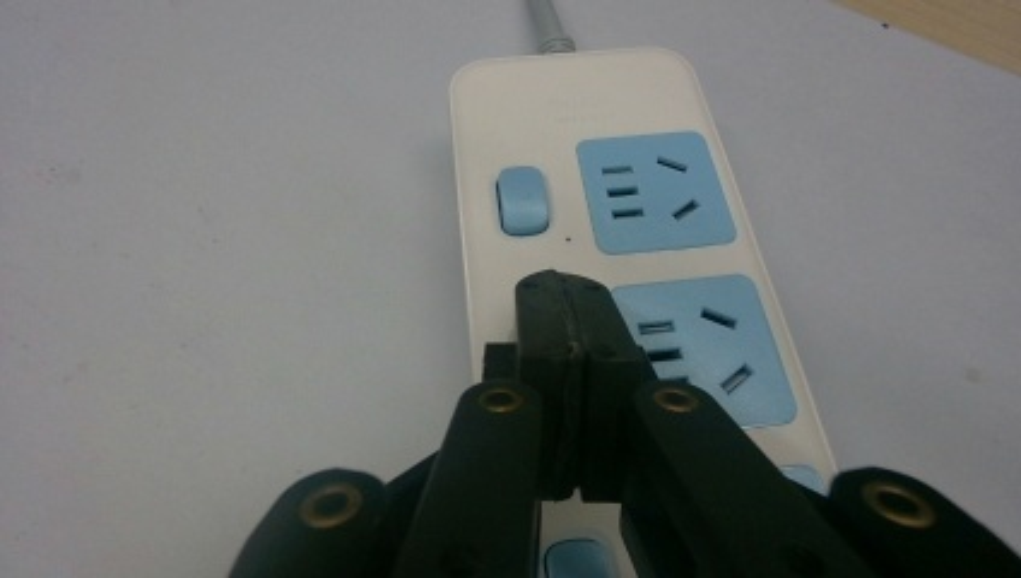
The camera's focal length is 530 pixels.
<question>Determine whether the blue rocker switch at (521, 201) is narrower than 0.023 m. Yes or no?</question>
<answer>yes</answer>
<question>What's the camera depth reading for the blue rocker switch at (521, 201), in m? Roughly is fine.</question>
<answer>Estimated at 0.13 m.</answer>
